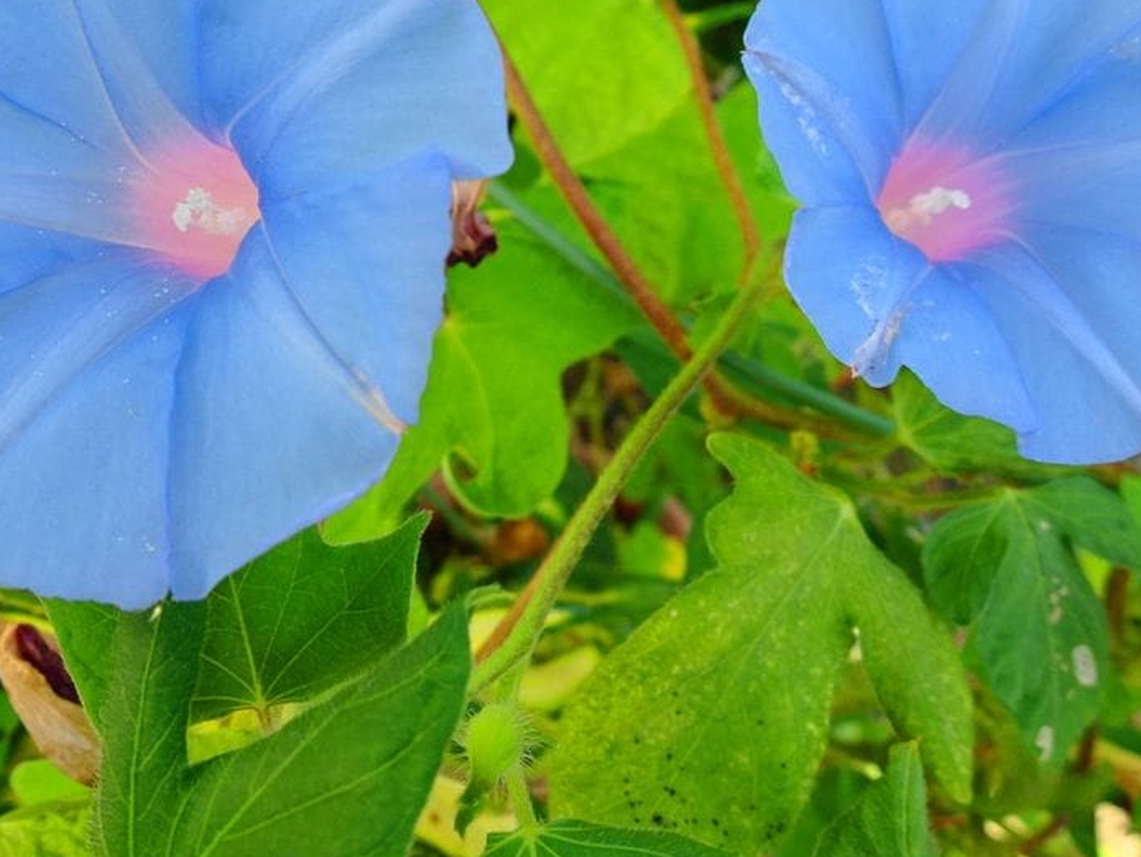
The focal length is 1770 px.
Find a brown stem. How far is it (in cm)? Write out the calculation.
Position in the image: (592, 216)
Endpoints: (502, 53), (683, 361)
Span in pixels = √((683 − 502)² + (361 − 53)²) = 357 px
Physical span ≈ 4.1 cm
Distance from the camera = focal length × physical span ÷ span in pixels = 1770 × 4.1 ÷ 357 = 20.3 cm
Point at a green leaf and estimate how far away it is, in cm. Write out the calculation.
Position in the image: (758, 673)
Endpoints: (576, 815), (888, 563)
Span in pixels = √((888 − 576)² + (815 − 563)²) = 401 px
Physical span ≈ 4.1 cm
Distance from the camera = focal length × physical span ÷ span in pixels = 1770 × 4.1 ÷ 401 = 18.1 cm
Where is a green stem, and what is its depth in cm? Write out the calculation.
Position in the image: (602, 499)
Endpoints: (472, 693), (760, 270)
Span in pixels = √((760 − 472)² + (693 − 270)²) = 512 px
Physical span ≈ 5.1 cm
Distance from the camera = focal length × physical span ÷ span in pixels = 1770 × 5.1 ÷ 512 = 17.6 cm
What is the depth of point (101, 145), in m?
0.17
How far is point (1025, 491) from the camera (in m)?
0.19
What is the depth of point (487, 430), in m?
0.21
